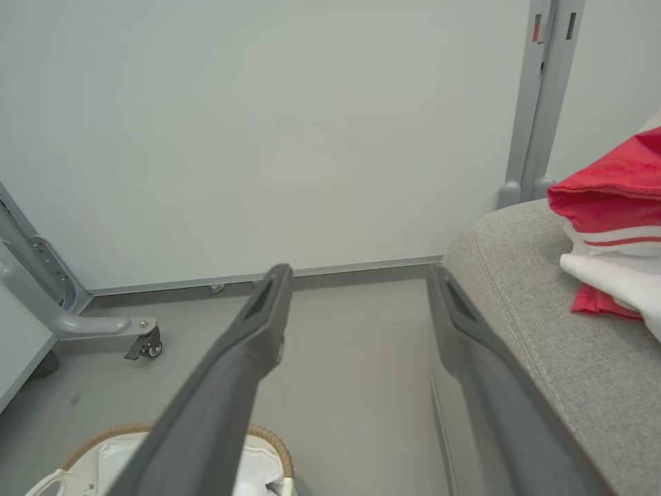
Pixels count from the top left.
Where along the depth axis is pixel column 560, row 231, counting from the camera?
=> 29.8 cm
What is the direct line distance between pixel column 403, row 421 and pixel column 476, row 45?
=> 58.8 cm
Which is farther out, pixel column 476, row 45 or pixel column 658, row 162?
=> pixel column 476, row 45
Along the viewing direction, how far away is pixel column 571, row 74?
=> 50.0 cm
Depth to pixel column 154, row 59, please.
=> 51.5 cm
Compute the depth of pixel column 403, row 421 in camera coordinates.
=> 52.6 cm
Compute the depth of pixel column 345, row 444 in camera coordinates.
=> 51.4 cm
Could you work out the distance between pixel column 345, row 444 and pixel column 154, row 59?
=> 65.5 cm
